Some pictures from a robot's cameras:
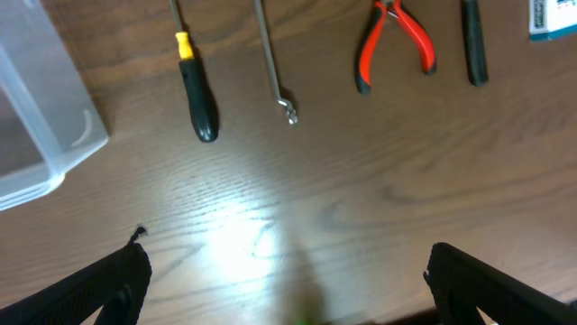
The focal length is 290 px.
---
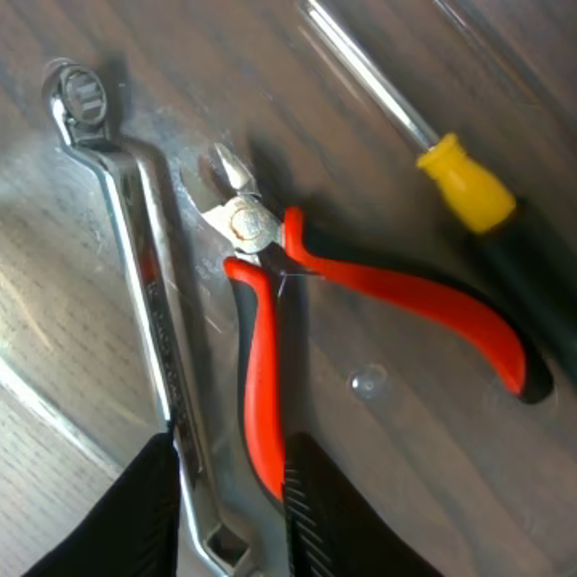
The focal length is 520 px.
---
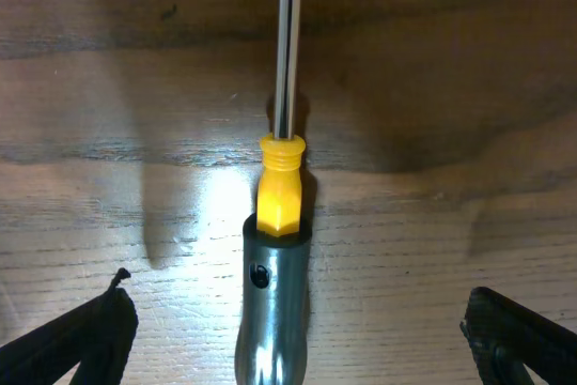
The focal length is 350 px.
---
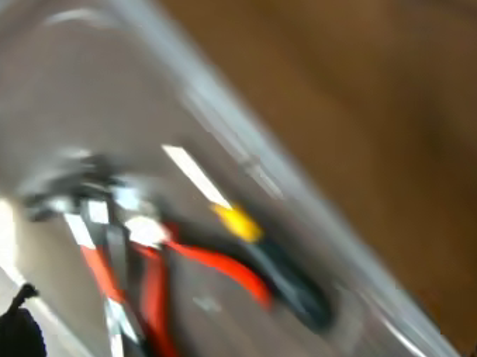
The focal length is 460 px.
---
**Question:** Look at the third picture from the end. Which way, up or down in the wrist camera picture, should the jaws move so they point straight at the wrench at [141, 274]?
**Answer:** up

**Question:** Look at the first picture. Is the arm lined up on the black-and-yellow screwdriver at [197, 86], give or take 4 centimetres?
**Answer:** no

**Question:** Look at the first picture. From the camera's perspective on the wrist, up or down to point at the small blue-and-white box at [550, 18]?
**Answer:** up

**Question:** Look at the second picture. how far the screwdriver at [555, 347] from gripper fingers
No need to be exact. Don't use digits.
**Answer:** nine centimetres

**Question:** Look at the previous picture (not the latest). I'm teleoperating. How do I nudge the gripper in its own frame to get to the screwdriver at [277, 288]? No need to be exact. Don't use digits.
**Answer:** left zero centimetres; up one centimetre; back zero centimetres

